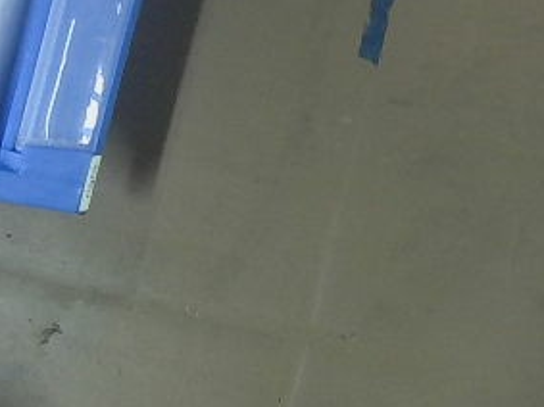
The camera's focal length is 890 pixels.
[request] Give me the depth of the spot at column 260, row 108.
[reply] about 0.420 m
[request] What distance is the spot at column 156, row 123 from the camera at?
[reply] about 0.422 m
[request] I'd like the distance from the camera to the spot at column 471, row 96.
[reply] about 0.417 m
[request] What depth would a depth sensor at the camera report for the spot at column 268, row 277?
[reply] about 0.427 m
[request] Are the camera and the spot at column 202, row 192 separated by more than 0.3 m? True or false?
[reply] true
